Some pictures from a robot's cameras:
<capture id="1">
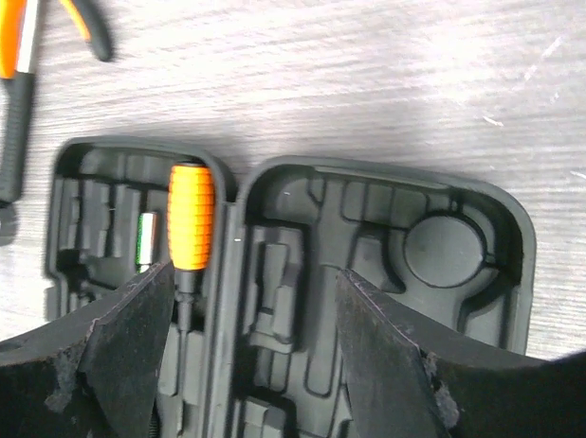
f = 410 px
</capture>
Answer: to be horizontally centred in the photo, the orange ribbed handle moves right.
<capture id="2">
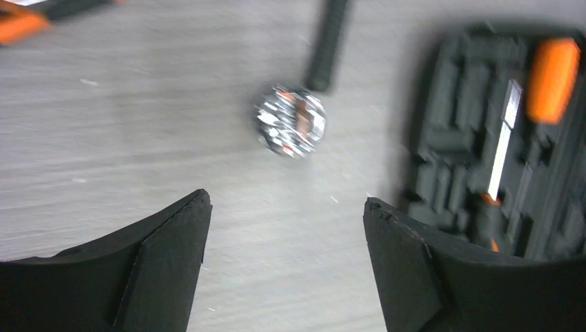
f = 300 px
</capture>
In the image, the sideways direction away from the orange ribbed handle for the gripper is left.
